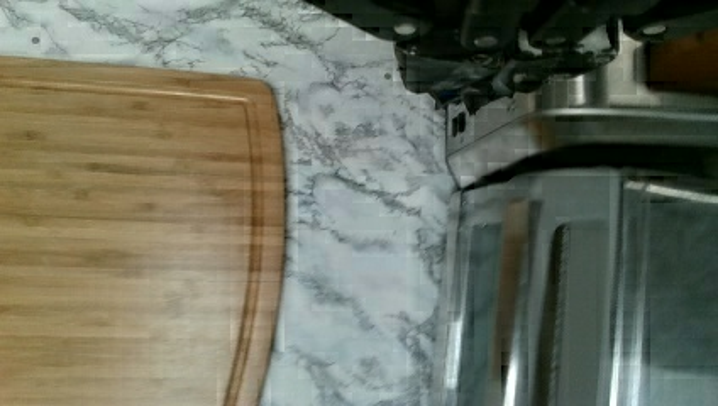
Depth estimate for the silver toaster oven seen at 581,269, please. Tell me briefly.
I'd estimate 266 millimeters.

